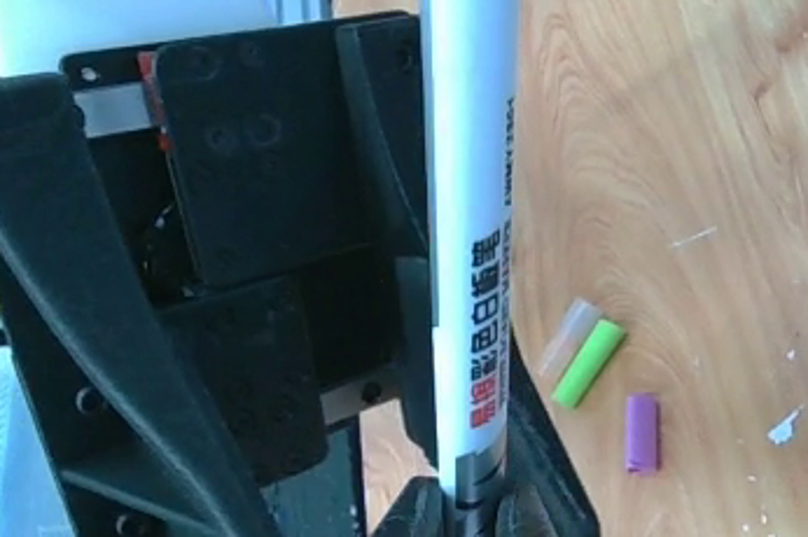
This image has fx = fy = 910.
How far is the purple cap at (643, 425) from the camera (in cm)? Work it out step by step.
Actual size ≈ 3.1 cm
Opposite edges: (643, 395), (643, 472)
Size in the image = 472 - 395 = 77 px
Depth = focal length * actual size / size in the image = 910 * 3.1 / 77 = 36.6 cm
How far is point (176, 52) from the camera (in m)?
0.176
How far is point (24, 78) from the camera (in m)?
0.153
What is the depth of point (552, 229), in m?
0.433
